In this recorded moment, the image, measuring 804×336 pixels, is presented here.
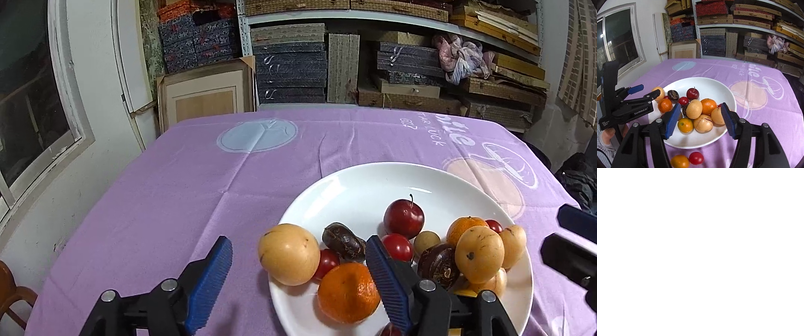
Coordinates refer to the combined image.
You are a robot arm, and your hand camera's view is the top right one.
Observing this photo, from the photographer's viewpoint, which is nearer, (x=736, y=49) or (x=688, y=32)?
(x=736, y=49)

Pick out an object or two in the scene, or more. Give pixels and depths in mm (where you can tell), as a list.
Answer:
- white plate (708, 83): 308 mm
- window (620, 38)
- red tomato (696, 157)
- orange fruit (680, 162)
- red plum (692, 94): 248 mm

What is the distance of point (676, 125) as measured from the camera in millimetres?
201

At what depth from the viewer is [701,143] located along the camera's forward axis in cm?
13.7

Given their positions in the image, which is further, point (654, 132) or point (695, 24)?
point (695, 24)

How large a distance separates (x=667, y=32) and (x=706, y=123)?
173.1cm

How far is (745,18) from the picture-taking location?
2.384ft

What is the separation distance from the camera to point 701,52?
1325 mm

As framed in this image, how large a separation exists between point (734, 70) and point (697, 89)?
0.798 ft

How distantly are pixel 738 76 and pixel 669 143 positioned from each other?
1.228ft

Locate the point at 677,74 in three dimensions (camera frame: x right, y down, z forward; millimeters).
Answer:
(-127, -49, 448)

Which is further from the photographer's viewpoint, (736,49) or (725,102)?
(736,49)

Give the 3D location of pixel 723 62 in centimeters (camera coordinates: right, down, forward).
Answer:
(14.9, -13.6, 51.2)

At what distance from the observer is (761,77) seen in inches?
13.68

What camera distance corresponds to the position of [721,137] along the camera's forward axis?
0.539ft

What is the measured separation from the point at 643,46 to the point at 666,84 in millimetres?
1193

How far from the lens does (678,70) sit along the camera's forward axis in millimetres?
491

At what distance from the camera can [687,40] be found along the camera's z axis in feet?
4.18
